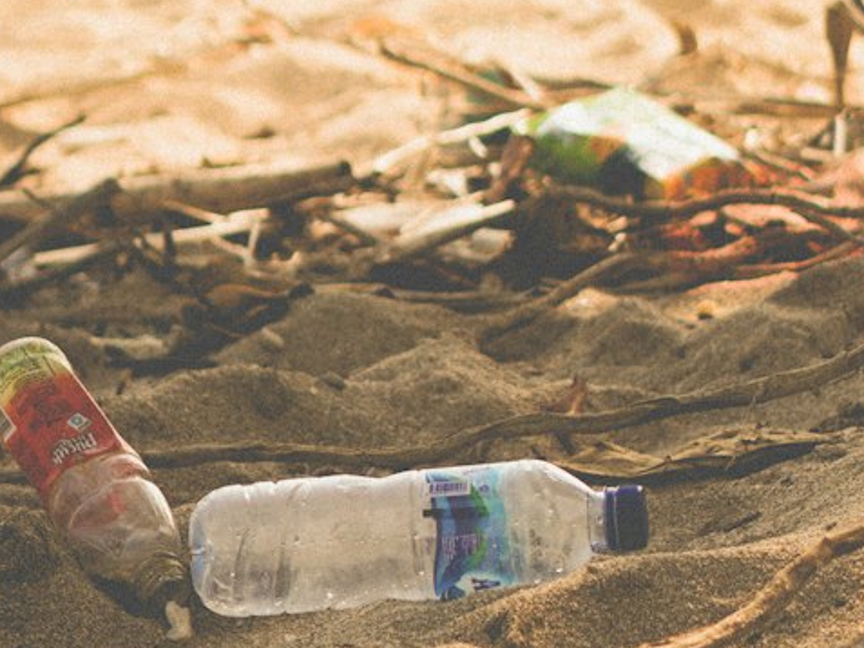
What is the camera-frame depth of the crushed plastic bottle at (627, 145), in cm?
326.2
